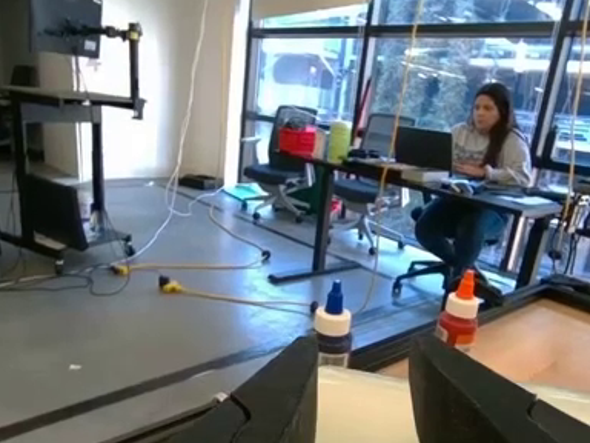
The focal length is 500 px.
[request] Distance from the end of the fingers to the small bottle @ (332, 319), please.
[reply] approx. 27.1 centimetres
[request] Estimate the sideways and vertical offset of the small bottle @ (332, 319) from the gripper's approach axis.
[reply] 0.7 centimetres right, then 10.8 centimetres down
